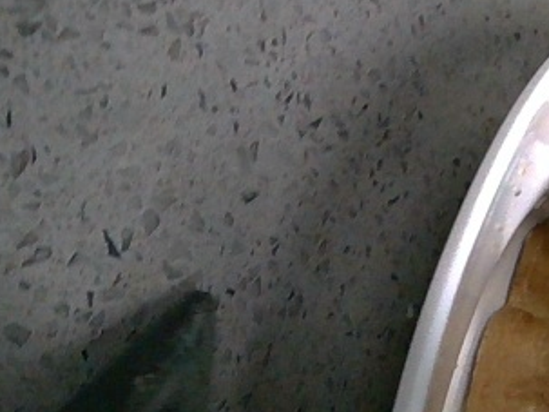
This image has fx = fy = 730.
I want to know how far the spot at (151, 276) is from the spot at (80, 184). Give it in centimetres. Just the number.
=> 1.6
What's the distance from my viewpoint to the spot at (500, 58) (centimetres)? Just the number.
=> 16.1
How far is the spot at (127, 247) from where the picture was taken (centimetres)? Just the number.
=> 9.6
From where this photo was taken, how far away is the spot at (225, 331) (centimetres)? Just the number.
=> 10.7
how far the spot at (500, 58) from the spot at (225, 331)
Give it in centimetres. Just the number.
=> 9.6
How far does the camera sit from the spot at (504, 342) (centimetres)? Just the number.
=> 13.8
